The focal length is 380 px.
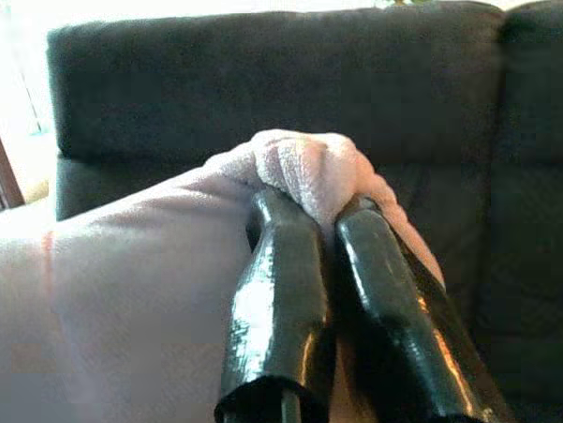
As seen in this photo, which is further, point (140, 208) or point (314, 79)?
point (314, 79)

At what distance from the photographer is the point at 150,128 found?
0.55 meters

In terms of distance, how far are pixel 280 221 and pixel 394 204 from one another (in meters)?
0.04

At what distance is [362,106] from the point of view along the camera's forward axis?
48.2 cm

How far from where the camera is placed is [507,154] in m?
0.50

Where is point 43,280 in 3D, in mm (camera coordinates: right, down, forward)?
(-63, 18, 98)

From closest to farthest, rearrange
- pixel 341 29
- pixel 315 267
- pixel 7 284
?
pixel 315 267, pixel 7 284, pixel 341 29

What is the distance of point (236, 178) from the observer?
0.11m

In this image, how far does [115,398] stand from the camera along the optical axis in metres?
0.09

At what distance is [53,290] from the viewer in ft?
0.32

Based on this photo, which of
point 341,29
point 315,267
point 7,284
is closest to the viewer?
point 315,267

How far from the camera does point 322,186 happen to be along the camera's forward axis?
3.29 inches

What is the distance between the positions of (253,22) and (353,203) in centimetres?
48.8

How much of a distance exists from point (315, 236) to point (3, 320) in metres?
0.08

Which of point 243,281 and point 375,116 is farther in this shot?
point 375,116

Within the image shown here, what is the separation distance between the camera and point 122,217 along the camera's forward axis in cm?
10.7

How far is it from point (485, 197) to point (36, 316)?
0.53 m

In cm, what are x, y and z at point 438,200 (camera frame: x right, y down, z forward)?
(21.3, -1.5, 50.9)

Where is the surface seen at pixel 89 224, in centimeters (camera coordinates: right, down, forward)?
(-5.6, 0.4, 10.8)

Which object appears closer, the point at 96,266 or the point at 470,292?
the point at 96,266

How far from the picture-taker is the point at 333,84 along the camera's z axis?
1.578 feet

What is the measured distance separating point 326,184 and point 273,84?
1.451 ft

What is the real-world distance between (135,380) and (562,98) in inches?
21.87
